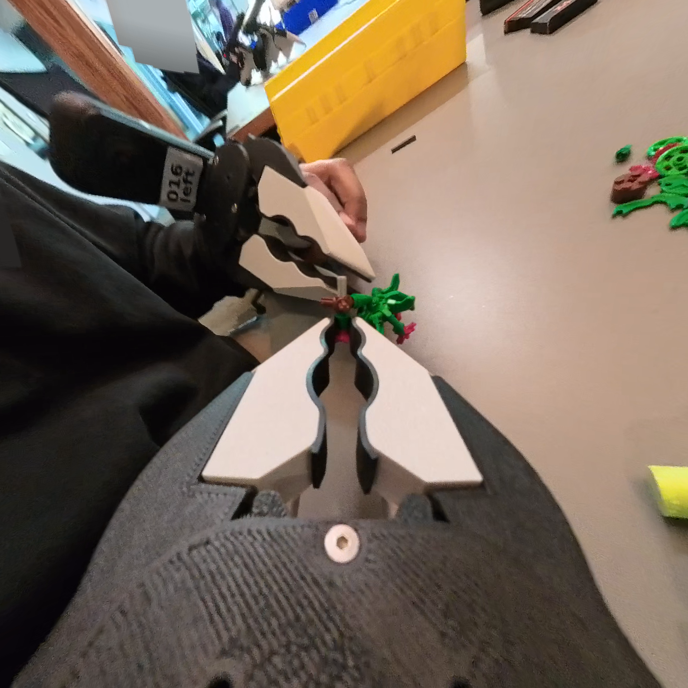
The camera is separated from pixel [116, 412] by 189 mm.
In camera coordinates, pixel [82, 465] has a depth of 159 mm.
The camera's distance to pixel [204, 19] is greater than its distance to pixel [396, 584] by 3716 mm.
